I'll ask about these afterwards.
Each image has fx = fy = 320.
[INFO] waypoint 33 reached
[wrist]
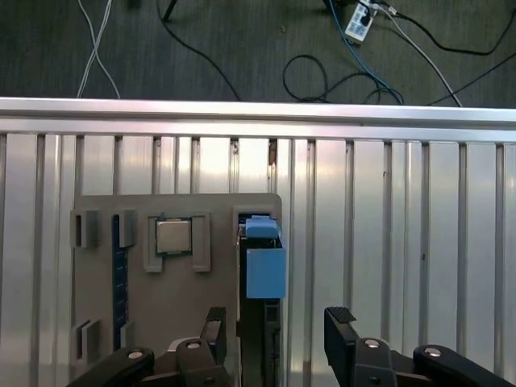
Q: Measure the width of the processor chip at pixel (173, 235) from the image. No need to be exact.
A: 32 mm
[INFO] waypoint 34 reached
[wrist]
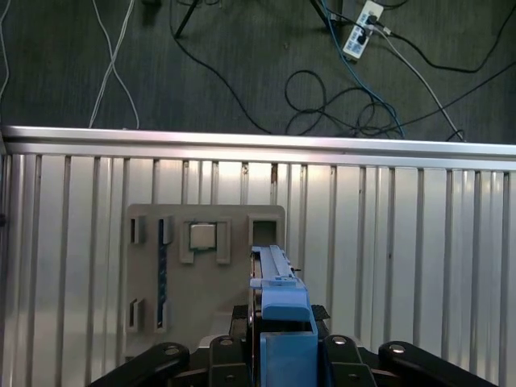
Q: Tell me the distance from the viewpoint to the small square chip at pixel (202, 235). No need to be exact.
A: 412 mm
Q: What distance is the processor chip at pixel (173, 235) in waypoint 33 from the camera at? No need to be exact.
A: 310 mm
